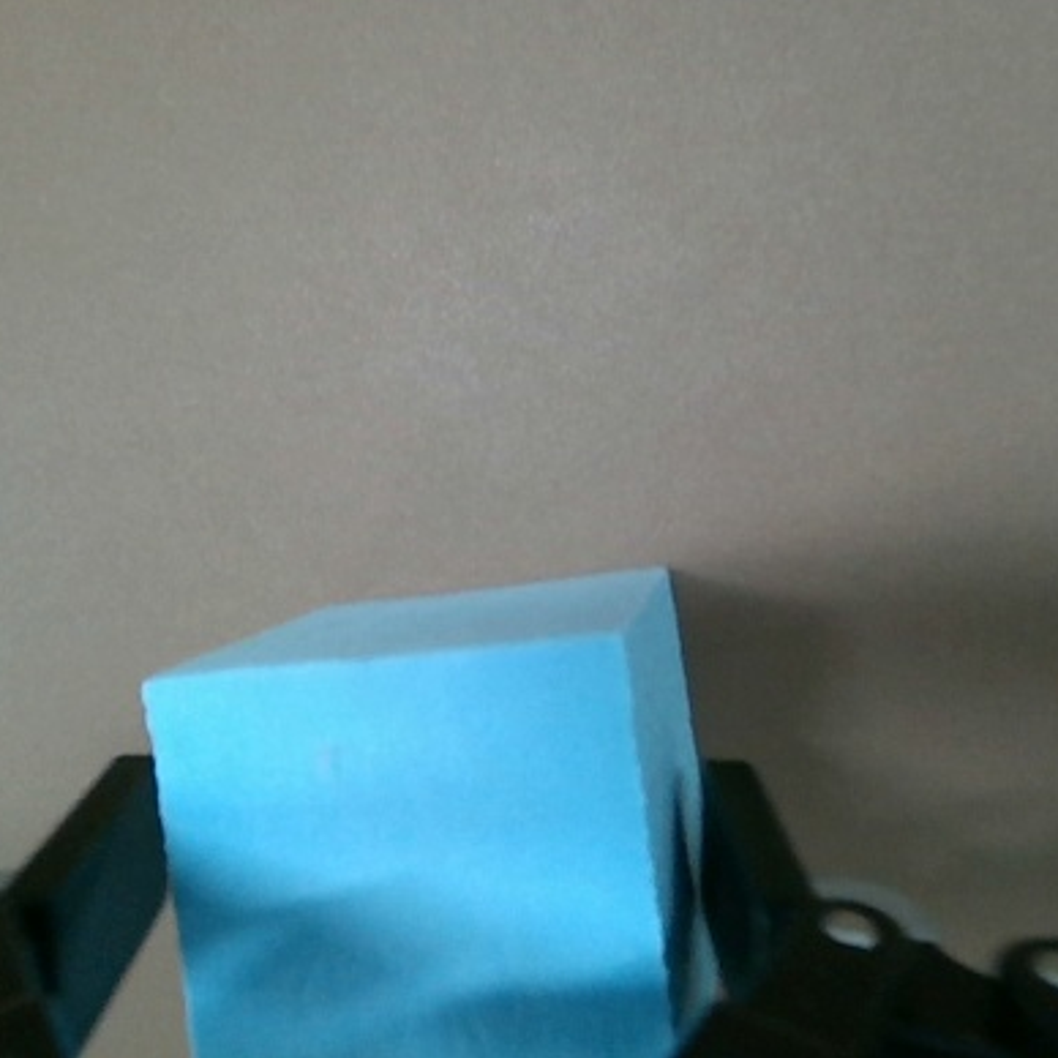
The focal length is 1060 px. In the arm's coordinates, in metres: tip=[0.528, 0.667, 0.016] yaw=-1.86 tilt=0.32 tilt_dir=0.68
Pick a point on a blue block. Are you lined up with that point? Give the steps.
Blue block: pixel (424, 786)
Where the gripper would land: (441, 794)
Offset right in the image ≈ 0.012 m
Offset up in the image ≈ 0.013 m
Image right, in the arm's axes = (cos(yaw), sin(yaw)) = (cos(-1.86), sin(-1.86)) = (-0.285, -0.958)
Image up, in the arm's axes = (-sin(yaw), cos(yaw)) = (0.958, -0.285)
Move = offset right × image right + offset up × image up = 0.012 × (-0.285, -0.958) + 0.013 × (0.958, -0.285) = (0.009, -0.015) m
New position = tip + move = (0.528, 0.667) + (0.009, -0.015) = (0.537, 0.652) m
Length of the move = √(0.009² + (-0.015)²) = 0.017 m
Lined up (within 0.02 m)? 0.017 < 0.02, so yes
